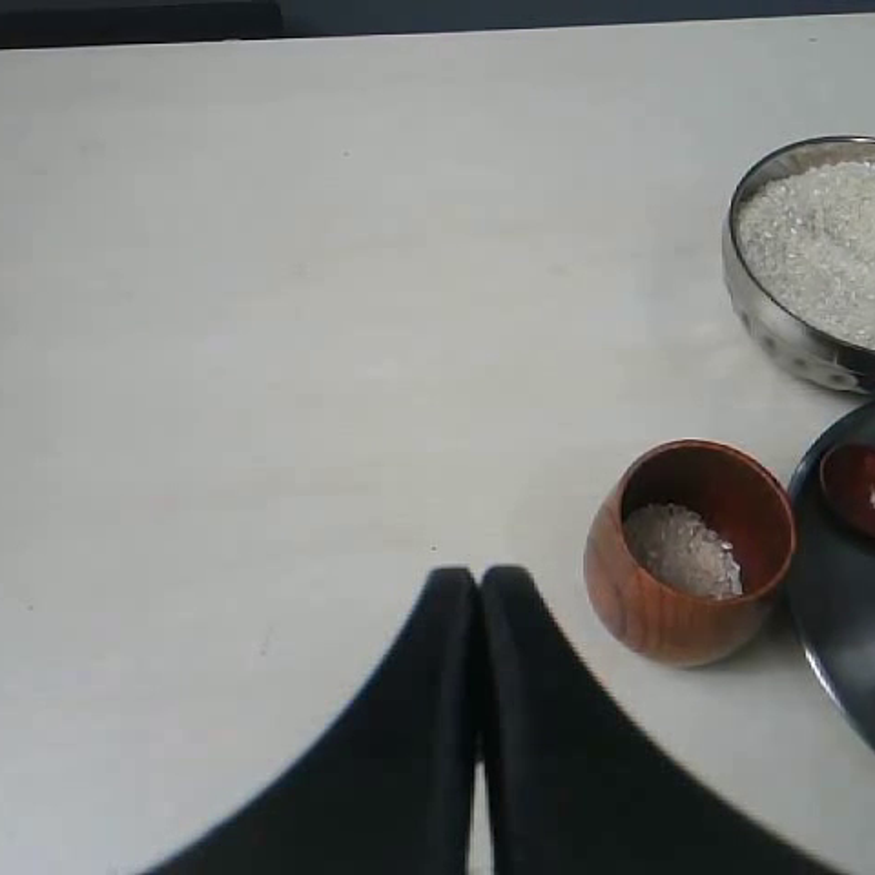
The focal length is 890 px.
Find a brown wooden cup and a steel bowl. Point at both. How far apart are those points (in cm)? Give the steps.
Brown wooden cup: at (666, 624), depth ≈ 32.7 cm
Steel bowl: at (804, 350), depth ≈ 40.7 cm
Gap across the image ≈ 13.1 cm
Depth gap = 40.7 − 32.7 = 8.0 cm
Total distance = √(gap across the image² + depth gap²) = √(13.1² + 8.0²) = 15.3 cm
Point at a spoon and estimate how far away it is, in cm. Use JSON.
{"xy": [874, 491], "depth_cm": 41.2}
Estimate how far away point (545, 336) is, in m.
0.470
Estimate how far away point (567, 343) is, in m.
0.467
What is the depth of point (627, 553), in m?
0.317
